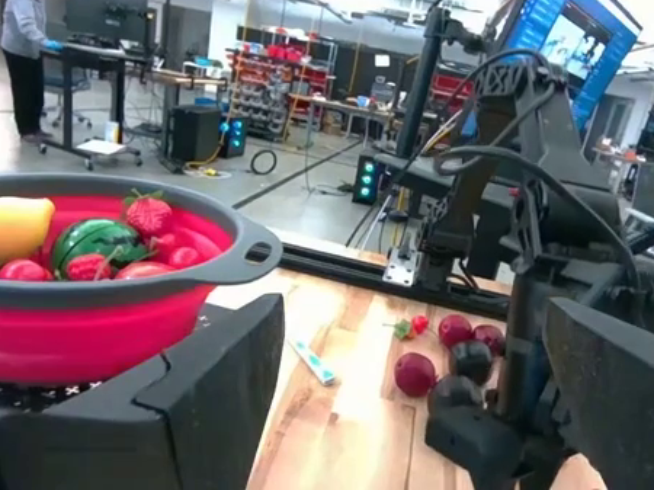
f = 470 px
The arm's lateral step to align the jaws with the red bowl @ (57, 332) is 15.7 cm to the left.
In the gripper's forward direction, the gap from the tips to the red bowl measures 9.0 cm.
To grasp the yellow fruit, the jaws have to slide left.
